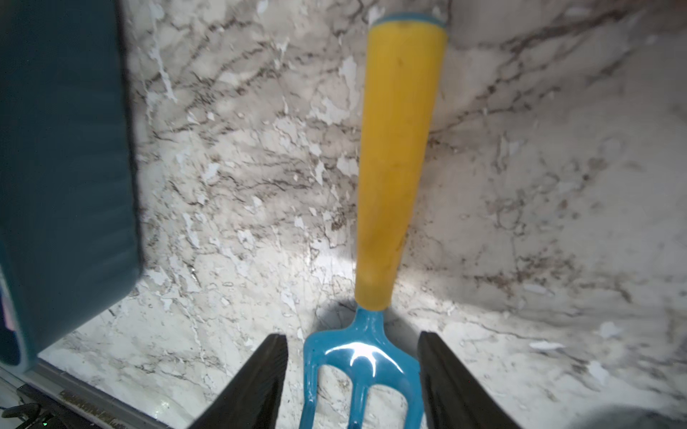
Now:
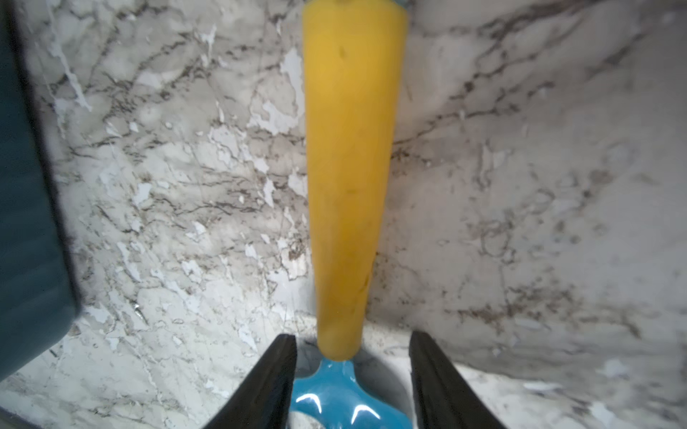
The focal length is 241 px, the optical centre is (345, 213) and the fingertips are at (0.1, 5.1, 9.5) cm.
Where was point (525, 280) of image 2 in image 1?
[533, 250]
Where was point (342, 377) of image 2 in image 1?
[370, 335]
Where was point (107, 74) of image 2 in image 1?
[194, 73]
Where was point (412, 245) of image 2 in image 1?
[438, 218]
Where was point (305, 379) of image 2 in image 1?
[340, 331]
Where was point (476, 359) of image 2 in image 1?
[489, 320]
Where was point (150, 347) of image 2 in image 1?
[200, 307]
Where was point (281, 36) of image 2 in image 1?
[341, 46]
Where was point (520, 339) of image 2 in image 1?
[528, 302]
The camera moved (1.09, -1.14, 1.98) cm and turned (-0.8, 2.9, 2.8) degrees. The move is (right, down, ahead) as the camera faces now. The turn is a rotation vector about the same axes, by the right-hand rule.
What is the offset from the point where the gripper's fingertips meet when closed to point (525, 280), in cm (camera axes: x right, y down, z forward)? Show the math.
Match in image 1: (533, 250)
Lens distortion: small
Without the rotation = (533, 250) rotated by (0.8, -2.9, -2.8) degrees = (515, 237)
Shift in y = 237 - 280 = -43 px
Pixels from centre = 237 - 213 = 24 px
Depth = (focal length * move down - pixels from centre * move ahead) / shift = (241 * (-1.14) - 24 * 1.98) / (-43) = (-274.74 - 47.52) / (-43) = -322.26 / (-43) = 7.5 cm
Right of the camera = (x - centre x) * depth / focal length = (525 - 345) * 7.5 / 241 = 5.6 cm
Down from the camera = (y - centre y) * depth / focal length = (280 - 213) * 7.5 / 241 = 2.1 cm
From the fingertips = (right, down, depth) - fingertips = (5.6, 2.1, 7.5) - (0.1, 5.1, 9.5) = (5.5, -3.0, -2.0) cm
If I closed now, would that point be between the fingertips? no
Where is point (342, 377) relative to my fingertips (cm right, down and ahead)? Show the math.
Match in image 1: (370, 335)
Lens distortion: small
Without the rotation = (370, 335) rotated by (0.8, -2.9, -2.8) degrees = (363, 329)
Shift in y = 329 - 377 = -48 px
Pixels from centre = 329 - 213 = 116 px
Depth = (focal length * move down - pixels from centre * move ahead) / shift = (241 * (-1.14) - 116 * 1.98) / (-48) = (-274.74 - 229.68) / (-48) = -504.42 / (-48) = 10.5 cm
Right of the camera: about -0.1 cm
Down from the camera: about 6.7 cm
From the fingertips = (right, down, depth) - fingertips = (-0.1, 6.7, 10.5) - (0.1, 5.1, 9.5) = (-0.2, 1.6, 1.0) cm
If I closed now, would that point be between the fingertips? no
